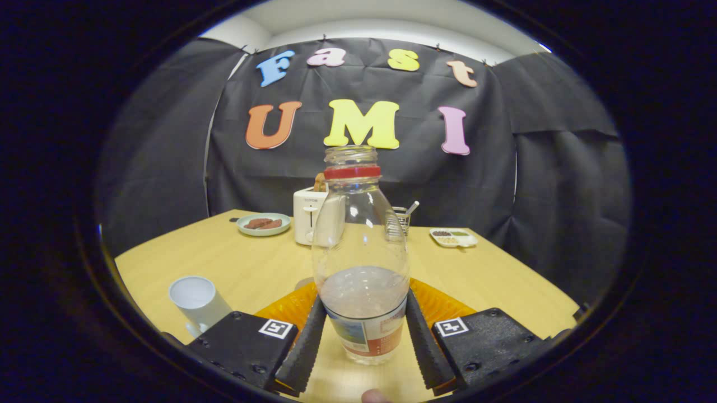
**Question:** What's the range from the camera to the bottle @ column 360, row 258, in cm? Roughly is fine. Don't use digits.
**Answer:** nine centimetres

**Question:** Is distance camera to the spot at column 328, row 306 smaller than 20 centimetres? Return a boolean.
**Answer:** true

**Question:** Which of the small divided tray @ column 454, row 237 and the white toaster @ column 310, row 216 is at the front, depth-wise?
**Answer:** the white toaster

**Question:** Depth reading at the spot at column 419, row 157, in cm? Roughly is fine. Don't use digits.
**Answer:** seventy-six centimetres

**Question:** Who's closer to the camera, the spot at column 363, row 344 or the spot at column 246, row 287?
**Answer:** the spot at column 363, row 344

